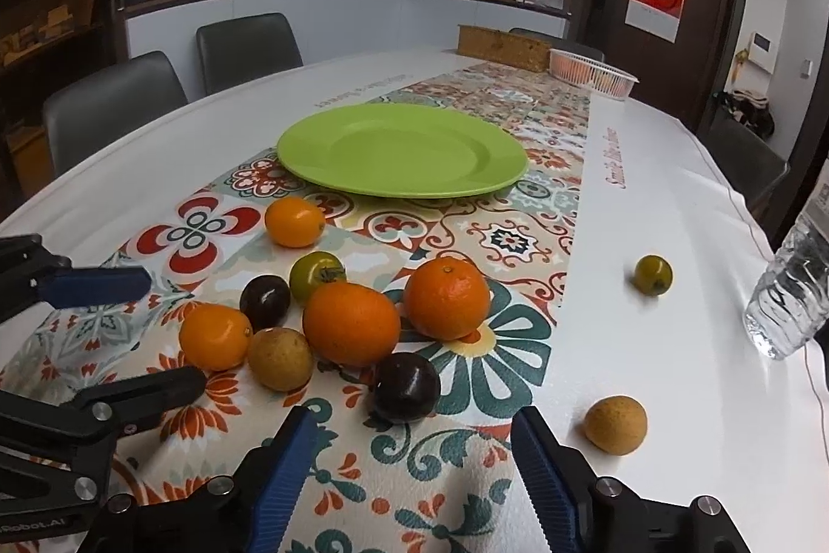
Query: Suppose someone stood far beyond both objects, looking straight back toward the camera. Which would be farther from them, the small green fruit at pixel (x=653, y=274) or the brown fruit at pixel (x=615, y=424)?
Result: the brown fruit
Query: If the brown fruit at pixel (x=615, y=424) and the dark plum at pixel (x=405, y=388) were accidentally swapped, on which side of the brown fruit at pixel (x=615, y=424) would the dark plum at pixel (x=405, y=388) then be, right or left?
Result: right
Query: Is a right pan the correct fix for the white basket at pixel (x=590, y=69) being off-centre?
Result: yes
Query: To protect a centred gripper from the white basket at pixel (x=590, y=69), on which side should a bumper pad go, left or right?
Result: right
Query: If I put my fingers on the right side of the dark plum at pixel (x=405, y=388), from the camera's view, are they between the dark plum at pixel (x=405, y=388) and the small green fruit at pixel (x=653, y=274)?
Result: yes
